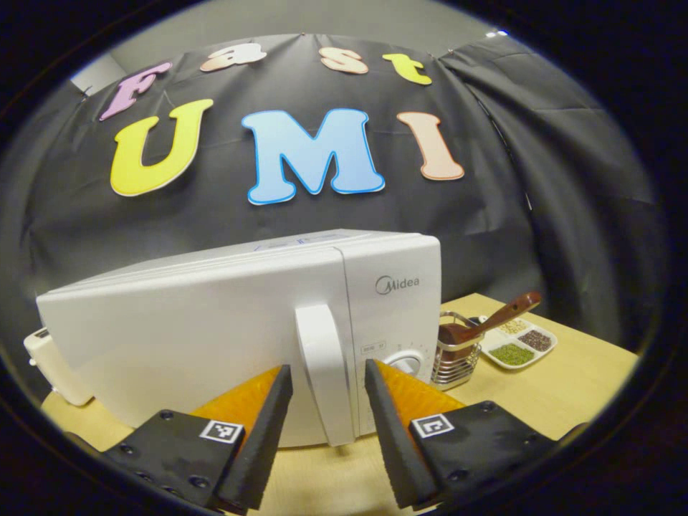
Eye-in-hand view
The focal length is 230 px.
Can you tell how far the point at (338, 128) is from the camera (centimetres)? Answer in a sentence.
In this image, the depth of the point at (338, 128) is roughly 57.0 centimeters.
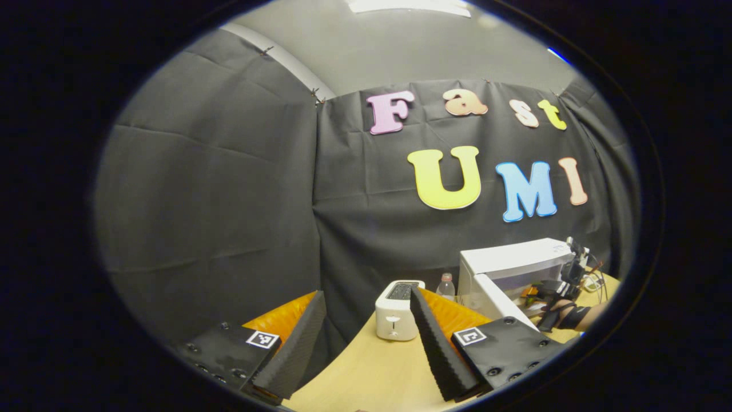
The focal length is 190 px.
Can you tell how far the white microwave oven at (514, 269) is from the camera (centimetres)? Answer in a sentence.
In this image, the depth of the white microwave oven at (514, 269) is roughly 34.4 centimeters.
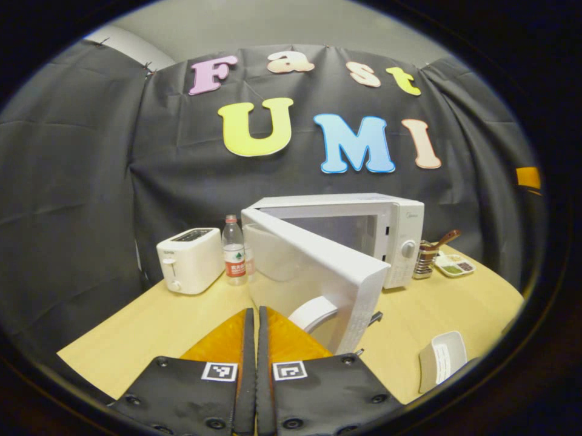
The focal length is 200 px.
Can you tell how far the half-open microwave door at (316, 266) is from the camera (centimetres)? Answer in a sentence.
In this image, the depth of the half-open microwave door at (316, 266) is roughly 15.7 centimeters.
